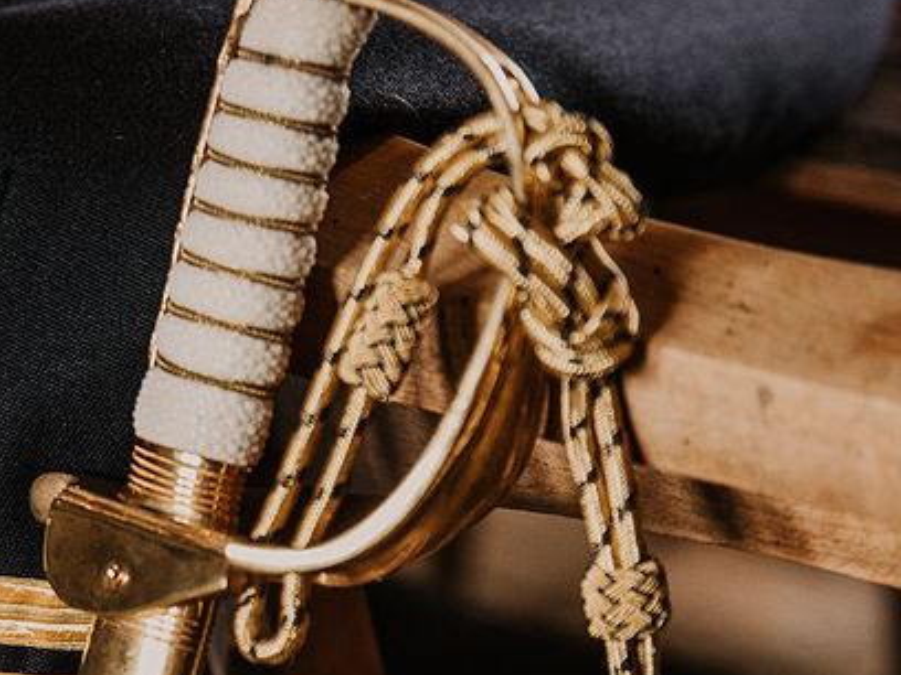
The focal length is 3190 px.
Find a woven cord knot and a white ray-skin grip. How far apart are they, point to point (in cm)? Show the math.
Woven cord knot: at (566, 245), depth ≈ 66.5 cm
White ray-skin grip: at (250, 230), depth ≈ 68.4 cm
Gap across the image ≈ 6.5 cm
Depth gap = 68.4 − 66.5 = 1.9 cm
Total distance = √(gap across the image² + depth gap²) = √(6.5² + 1.9²) = 6.8 cm
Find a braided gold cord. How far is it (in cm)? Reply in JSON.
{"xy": [617, 581], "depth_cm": 68.4}
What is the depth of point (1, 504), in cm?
76.5
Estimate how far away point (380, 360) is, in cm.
68.3
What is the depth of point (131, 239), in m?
0.744
